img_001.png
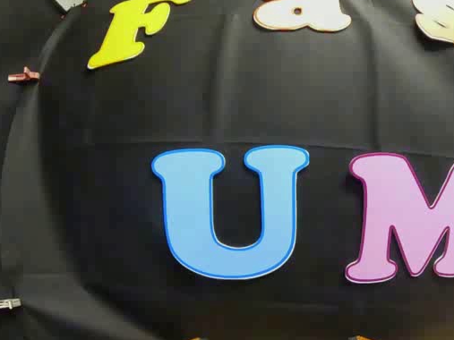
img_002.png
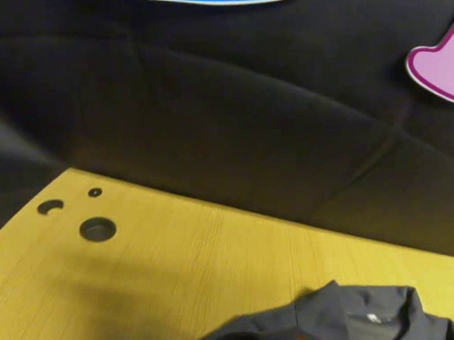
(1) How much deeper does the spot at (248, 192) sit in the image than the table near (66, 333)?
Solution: That's about 8 inches.
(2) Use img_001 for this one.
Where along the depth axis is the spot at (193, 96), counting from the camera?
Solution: The depth is 25 inches.
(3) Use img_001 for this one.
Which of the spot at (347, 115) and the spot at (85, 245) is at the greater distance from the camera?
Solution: My answer is the spot at (85, 245).
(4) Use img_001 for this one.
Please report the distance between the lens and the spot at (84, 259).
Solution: 26 inches from the camera.
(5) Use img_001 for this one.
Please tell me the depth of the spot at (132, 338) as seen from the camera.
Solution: 26 inches, roughly.
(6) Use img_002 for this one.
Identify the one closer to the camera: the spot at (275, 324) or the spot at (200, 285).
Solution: The spot at (275, 324) is closest.
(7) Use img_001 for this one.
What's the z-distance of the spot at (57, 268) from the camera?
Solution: It's about 25 inches away.
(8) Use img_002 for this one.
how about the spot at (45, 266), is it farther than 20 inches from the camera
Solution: Nope
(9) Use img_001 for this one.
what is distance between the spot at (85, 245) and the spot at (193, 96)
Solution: ~20 inches
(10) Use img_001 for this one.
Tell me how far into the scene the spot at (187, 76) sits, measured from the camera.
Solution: Depth: 26 inches.
